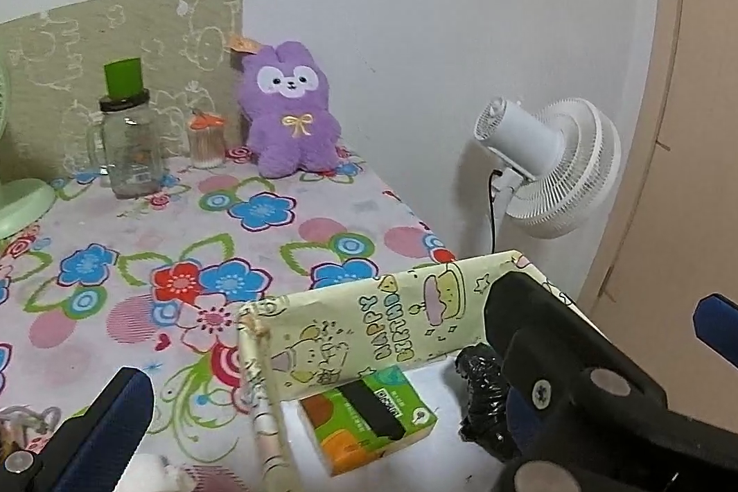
Which is nearer to the camera, would you say: the green tissue pack or the green lid? Use a full sentence. Of the green lid and the green tissue pack, the one nearer the lens is the green tissue pack.
5.5 centimetres wide hole, the purple plush rabbit pass or not
Yes or no? No
Of the white floor fan and the purple plush rabbit, which has the smaller depth? Use a full sentence. Of the white floor fan and the purple plush rabbit, nearest the camera position is the purple plush rabbit.
Which is nearer to the camera, would you say: the small jar or the yellow patterned box? Use a full sentence. Of the small jar and the yellow patterned box, the shallower in depth is the yellow patterned box.
